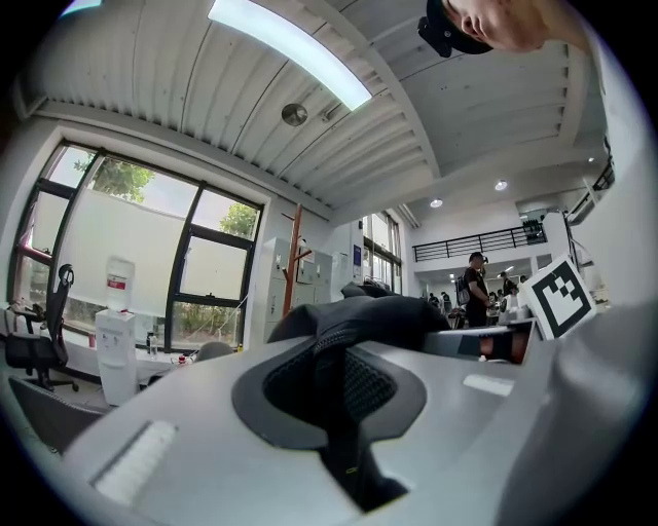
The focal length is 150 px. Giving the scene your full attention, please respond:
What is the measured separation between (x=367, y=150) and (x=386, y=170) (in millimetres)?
428

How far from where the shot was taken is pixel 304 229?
8.453ft

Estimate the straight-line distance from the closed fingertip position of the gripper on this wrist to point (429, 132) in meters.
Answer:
2.141

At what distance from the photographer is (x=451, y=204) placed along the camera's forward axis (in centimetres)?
589.1

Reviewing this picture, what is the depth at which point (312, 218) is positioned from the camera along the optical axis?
8.931ft

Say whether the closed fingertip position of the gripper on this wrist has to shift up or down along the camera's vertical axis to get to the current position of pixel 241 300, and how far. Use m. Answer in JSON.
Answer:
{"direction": "down", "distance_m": 0.493}

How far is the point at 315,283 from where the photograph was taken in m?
1.954

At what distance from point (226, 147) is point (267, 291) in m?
1.889

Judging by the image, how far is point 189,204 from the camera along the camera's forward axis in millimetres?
1556

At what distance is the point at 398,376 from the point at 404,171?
2.535m

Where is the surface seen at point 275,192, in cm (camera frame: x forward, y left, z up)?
(218.7, 78.0, 104.4)

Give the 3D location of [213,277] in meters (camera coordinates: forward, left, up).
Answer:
(1.742, 1.458, -0.219)

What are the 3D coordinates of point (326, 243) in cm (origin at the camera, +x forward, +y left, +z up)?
(292.8, -0.1, 32.5)

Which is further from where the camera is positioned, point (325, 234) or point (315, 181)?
point (325, 234)

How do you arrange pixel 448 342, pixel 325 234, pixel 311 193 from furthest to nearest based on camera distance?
pixel 325 234
pixel 311 193
pixel 448 342

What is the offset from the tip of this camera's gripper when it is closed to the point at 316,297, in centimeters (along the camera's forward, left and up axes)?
(183.4, 13.8, -41.3)

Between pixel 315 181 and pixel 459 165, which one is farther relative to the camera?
pixel 315 181

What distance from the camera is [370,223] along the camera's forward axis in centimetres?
494.2

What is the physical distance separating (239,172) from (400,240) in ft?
21.334

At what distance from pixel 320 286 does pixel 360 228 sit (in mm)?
2392

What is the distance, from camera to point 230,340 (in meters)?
1.832

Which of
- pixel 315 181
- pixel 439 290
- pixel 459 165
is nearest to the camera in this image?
pixel 459 165

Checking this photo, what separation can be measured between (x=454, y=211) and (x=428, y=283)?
364.0 centimetres

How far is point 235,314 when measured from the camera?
6.354 feet

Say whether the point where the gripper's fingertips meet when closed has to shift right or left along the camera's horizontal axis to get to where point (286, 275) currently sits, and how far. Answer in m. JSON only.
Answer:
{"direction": "left", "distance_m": 0.189}

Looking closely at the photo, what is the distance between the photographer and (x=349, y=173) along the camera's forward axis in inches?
80.72
